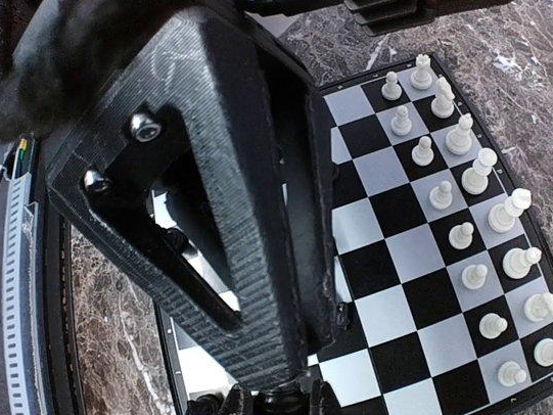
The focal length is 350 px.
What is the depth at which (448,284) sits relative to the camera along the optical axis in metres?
0.200

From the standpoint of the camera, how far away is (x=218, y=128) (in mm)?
65

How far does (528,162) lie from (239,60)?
0.261 m

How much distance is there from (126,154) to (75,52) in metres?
0.027

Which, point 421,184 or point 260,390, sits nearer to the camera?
point 260,390

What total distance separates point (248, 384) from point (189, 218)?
5.7cm

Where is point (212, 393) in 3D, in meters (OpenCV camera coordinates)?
(-0.044, 0.126, 0.213)

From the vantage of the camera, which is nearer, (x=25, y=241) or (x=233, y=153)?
(x=233, y=153)

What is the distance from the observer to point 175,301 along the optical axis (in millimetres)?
80

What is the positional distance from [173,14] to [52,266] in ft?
1.115

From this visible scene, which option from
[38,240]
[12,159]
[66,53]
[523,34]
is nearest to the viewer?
[66,53]

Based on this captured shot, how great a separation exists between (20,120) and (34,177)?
1.243ft

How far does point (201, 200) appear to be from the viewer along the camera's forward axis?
0.367ft

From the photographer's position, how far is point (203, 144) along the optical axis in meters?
0.067

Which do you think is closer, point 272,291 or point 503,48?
point 272,291

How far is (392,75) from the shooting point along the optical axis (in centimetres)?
24.0

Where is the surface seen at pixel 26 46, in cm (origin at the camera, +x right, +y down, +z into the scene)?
(-6.1, -4.0, 6.5)

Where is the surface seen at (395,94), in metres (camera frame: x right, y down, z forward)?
(0.092, -0.088, 0.253)

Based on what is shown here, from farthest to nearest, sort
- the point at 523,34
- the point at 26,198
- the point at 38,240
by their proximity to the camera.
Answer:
1. the point at 26,198
2. the point at 38,240
3. the point at 523,34

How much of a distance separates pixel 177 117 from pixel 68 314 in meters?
0.303

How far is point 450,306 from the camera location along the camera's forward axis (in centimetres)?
19.5

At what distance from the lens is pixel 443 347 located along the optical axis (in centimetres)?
18.7

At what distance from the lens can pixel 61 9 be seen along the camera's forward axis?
6.0 centimetres
